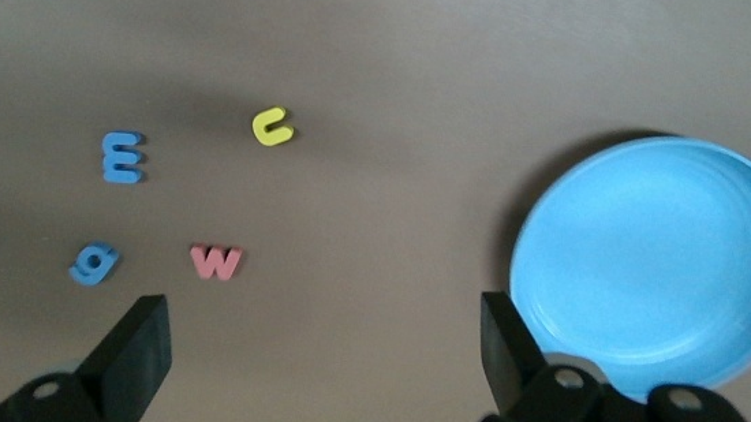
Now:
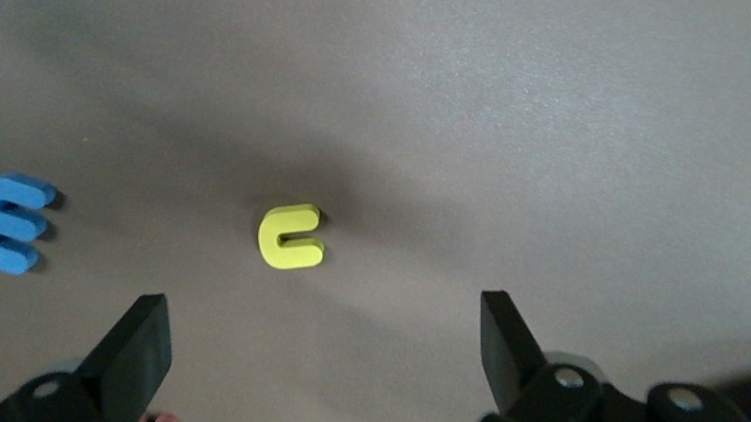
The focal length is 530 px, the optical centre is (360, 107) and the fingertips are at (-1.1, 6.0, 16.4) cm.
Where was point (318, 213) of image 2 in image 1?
[284, 110]
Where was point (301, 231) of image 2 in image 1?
[277, 121]
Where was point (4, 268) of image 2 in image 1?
[127, 181]
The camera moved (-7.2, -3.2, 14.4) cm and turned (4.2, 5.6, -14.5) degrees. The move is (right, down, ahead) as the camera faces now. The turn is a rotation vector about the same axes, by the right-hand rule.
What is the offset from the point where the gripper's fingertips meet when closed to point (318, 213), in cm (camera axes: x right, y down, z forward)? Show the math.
In image 1: (284, 110)
Lens distortion: small
Corrected for the turn = (284, 110) rotated by (-4.2, -5.6, 14.5) degrees = (227, 123)
Parallax in x = 227 - 318 = -91 px
Pixels from centre = 227 - 360 = -133 px
Depth = (focal length * move right - pixels from centre * move ahead) / parallax = (530 * (-7.2) - (-133) * 14.4) / (-91) = (-3816 - (-1915.2)) / (-91) = -1900.8 / (-91) = 20.9 cm
Right of the camera = (x - centre x) * depth / focal length = (318 - 360) * 20.9 / 530 = -1.7 cm
Down from the camera = (y - centre y) * depth / focal length = (213 - 107) * 20.9 / 530 = 4.2 cm
Offset = (right, down, depth) - fingertips = (-1.7, 4.2, 20.9) - (-1.1, 6.0, 16.4) = (-0.6, -1.8, 4.5) cm
Would closing now pinch that exact spot? no
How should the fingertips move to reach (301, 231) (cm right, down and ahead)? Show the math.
In image 1: (277, 121)
Lens distortion: small
Corrected for the turn = (277, 121) rotated by (-4.2, -5.6, 14.5) degrees = (217, 132)
Parallax in y = 132 - 231 = -99 px
Pixels from centre = 132 - 107 = 25 px
Depth = (focal length * move down - pixels from centre * move ahead) / parallax = (530 * (-3.2) - 25 * 14.4) / (-99) = (-1696 - 360) / (-99) = -2056 / (-99) = 20.8 cm
Right of the camera = (x - centre x) * depth / focal length = (301 - 360) * 20.8 / 530 = -2.3 cm
Down from the camera = (y - centre y) * depth / focal length = (231 - 107) * 20.8 / 530 = 4.9 cm
Offset = (right, down, depth) - fingertips = (-2.3, 4.9, 20.8) - (-1.1, 6.0, 16.4) = (-1.2, -1.1, 4.4) cm
Would closing now pinch that exact spot? no
